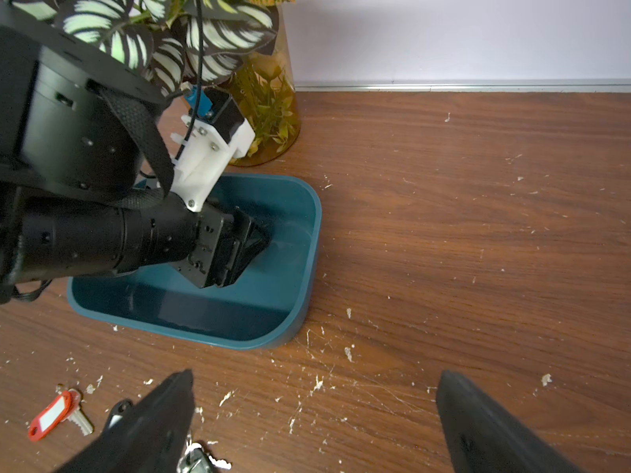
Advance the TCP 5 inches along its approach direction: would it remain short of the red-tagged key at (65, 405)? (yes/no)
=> no
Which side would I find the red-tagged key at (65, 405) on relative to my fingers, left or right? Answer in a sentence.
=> To bring the tool in line with the red-tagged key at (65, 405), nudge it left.
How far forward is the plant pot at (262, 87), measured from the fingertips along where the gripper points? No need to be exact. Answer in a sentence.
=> Projected onto the approach axis, the distance from the fingertips to the plant pot comes to 12 inches.
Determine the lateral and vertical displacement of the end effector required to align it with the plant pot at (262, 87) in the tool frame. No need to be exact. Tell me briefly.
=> Move the gripper 2 inches left and 4 inches up.
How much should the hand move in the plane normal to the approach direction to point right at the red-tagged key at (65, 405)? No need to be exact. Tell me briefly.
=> Move 10 inches left and 7 inches down.
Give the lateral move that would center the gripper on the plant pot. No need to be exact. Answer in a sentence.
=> Taken left-right from the claw, the plant pot is located 2 inches left.
